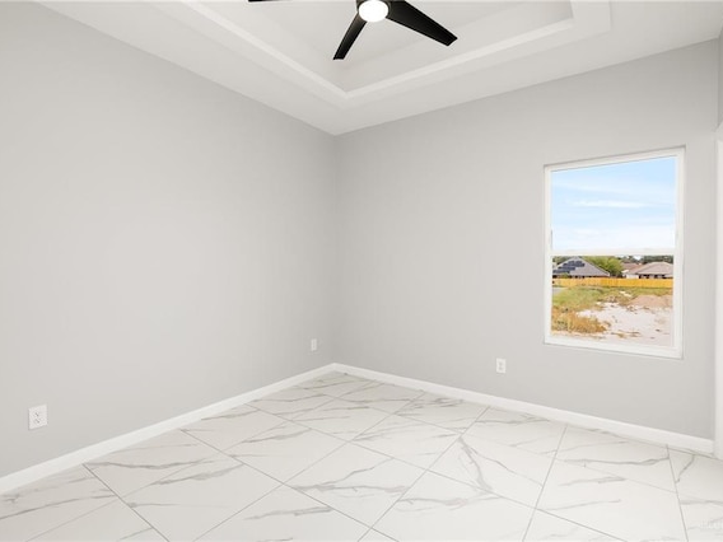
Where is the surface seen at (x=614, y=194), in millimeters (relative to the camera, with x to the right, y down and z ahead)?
(2001, -610, 3054)

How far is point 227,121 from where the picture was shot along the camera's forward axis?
133 inches

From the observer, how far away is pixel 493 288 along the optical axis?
3.47 metres

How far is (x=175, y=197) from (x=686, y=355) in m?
3.90

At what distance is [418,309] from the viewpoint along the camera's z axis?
3.95 meters

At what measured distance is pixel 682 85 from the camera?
2.68m

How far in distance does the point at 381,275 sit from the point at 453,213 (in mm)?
1043

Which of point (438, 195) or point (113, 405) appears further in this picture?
point (438, 195)

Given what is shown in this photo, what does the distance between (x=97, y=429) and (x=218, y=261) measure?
1.46 metres

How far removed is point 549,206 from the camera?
3.29 metres

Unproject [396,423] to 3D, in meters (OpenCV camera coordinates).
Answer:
(0.28, 1.23, 3.13)

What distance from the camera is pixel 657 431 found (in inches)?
108

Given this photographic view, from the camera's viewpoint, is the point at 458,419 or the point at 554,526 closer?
the point at 554,526

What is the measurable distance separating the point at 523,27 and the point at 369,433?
126 inches

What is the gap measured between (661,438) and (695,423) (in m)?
0.24

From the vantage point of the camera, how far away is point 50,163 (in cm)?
236

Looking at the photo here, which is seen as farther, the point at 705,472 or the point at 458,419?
the point at 458,419

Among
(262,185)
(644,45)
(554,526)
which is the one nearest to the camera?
(554,526)

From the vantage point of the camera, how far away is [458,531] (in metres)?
1.86

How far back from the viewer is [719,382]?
252 cm

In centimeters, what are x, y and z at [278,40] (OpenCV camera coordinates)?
(-66, -184, 308)

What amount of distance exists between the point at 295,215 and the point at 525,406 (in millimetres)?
2832

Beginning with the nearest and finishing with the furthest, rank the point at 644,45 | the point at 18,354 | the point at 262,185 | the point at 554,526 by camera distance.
the point at 554,526 < the point at 18,354 < the point at 644,45 < the point at 262,185
